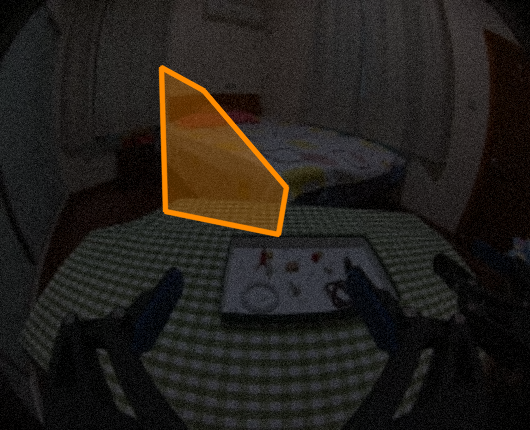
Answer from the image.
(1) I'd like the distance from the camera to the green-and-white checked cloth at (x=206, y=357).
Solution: About 24.2 cm.
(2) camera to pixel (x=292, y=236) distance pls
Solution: I'd say 46.8 cm.
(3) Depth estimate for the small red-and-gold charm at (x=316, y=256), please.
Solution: Around 44.2 cm.
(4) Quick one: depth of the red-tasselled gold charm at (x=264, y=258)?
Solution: I'd estimate 44.3 cm.
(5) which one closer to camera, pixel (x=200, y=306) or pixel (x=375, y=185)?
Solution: It looks like pixel (x=200, y=306) is nearer.
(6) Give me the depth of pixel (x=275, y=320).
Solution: It's roughly 29.5 cm from the lens.
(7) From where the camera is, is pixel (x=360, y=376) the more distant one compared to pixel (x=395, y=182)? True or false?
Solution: false
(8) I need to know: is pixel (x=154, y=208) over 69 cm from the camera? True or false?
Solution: true
